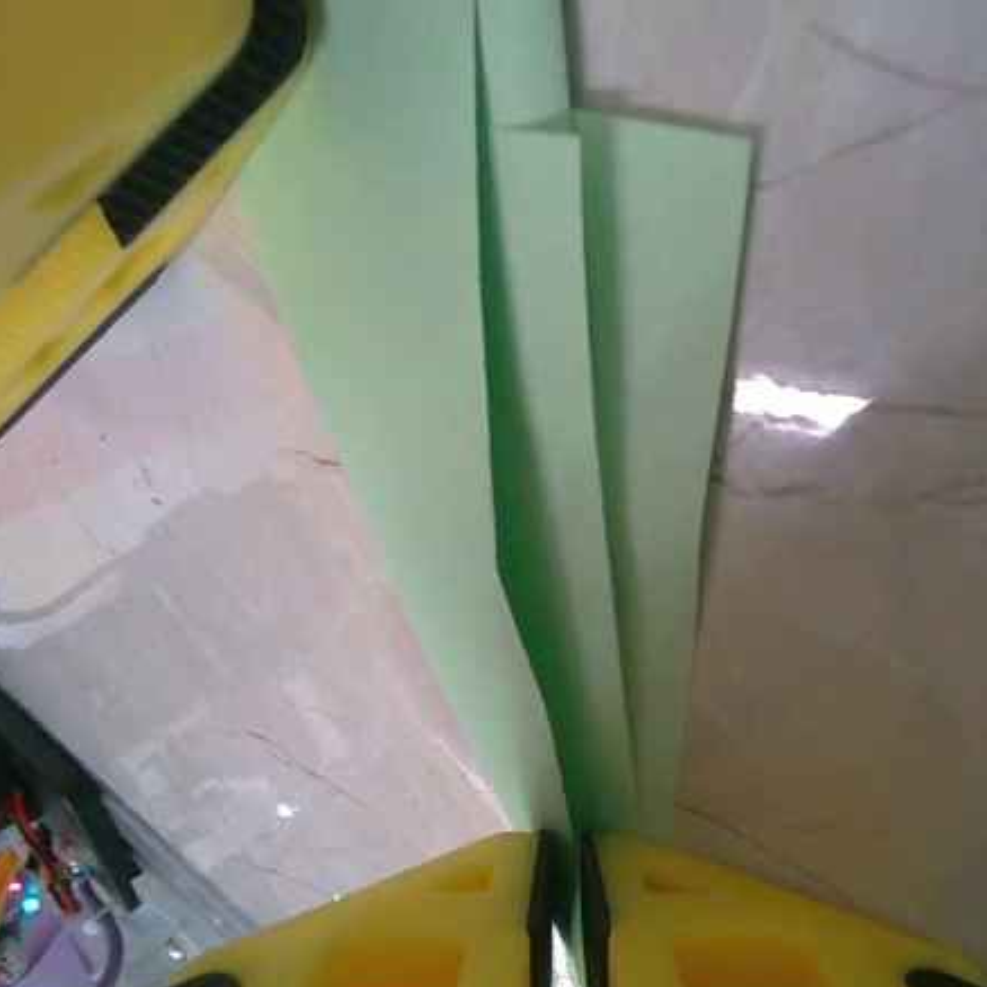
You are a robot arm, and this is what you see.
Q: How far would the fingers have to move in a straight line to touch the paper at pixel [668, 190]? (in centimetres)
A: approx 7.0 cm
